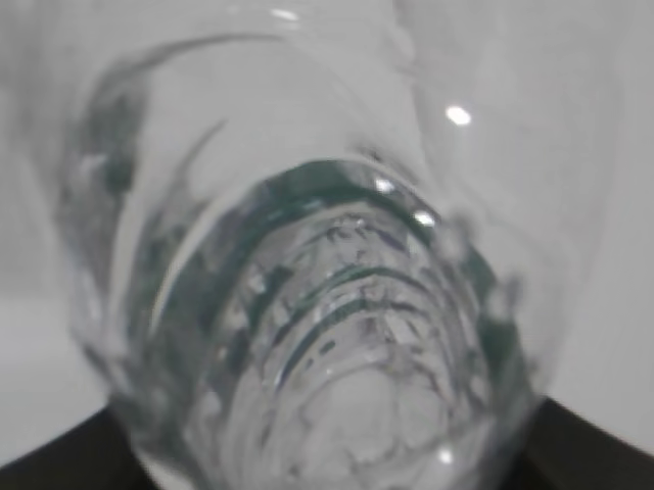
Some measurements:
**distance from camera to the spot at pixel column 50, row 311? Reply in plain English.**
Maybe 11.0 inches.

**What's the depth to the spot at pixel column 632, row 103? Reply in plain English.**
Depth: 16.3 inches.

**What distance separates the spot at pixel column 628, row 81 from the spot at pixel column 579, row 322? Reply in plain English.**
roughly 8.1 inches

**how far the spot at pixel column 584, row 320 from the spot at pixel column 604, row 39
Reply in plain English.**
It comes to 9.3 inches.

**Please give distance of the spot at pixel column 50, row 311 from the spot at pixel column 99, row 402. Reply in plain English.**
About 2.3 inches.

